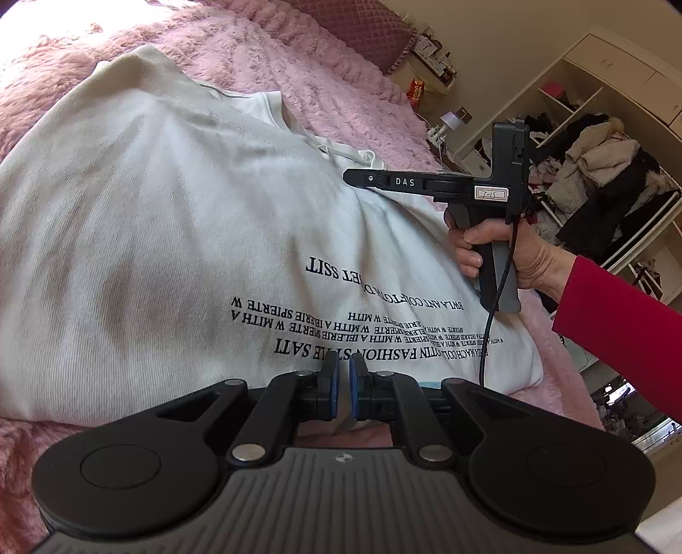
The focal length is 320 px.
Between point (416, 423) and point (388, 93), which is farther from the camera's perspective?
point (388, 93)

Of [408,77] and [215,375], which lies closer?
[215,375]

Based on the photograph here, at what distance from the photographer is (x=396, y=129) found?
103.3 centimetres

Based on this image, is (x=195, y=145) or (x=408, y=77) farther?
(x=408, y=77)

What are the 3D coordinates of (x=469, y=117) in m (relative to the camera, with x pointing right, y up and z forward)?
(1.108, 1.446, 2.333)

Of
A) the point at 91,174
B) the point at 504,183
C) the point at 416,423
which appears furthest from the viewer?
the point at 504,183

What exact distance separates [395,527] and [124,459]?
2.25 inches

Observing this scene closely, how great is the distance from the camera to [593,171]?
1574 millimetres

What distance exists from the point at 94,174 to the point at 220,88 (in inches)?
10.51

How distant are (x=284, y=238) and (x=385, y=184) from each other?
157 millimetres

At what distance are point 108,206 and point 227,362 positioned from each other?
0.258 feet

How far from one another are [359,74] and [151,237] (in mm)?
1510

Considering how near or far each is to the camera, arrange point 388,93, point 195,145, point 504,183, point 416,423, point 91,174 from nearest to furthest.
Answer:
point 416,423
point 91,174
point 195,145
point 504,183
point 388,93

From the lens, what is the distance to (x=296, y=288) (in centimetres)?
15.7

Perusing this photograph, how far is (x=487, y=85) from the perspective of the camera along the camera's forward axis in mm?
2081

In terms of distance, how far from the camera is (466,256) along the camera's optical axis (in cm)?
31.2

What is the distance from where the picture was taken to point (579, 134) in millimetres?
1764

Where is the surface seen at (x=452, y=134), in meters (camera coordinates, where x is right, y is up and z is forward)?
(0.973, 1.319, 2.463)

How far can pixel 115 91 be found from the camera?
13.1 centimetres

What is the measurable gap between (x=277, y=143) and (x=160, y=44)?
0.254 meters

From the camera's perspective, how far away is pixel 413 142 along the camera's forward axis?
3.418 ft

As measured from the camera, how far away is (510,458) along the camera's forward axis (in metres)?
0.053

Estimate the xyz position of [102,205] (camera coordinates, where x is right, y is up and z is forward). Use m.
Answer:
(-0.093, 0.030, 0.095)
